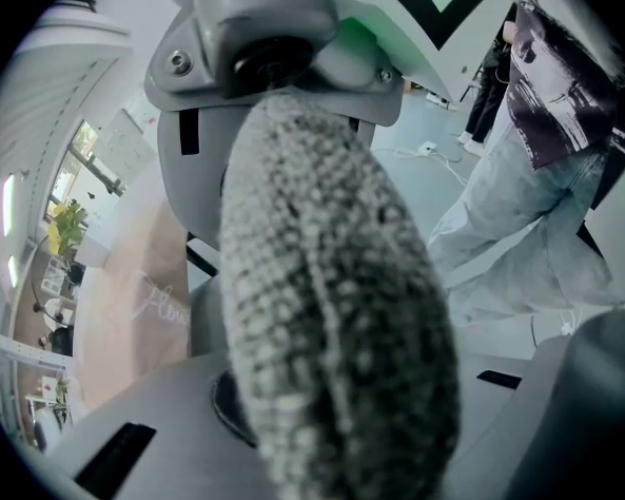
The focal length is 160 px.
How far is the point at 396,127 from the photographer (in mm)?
1466

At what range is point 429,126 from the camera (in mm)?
1354

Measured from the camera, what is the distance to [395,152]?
1.301 metres

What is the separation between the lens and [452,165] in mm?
1035

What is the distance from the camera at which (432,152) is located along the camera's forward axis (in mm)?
1143

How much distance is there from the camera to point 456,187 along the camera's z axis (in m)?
0.938
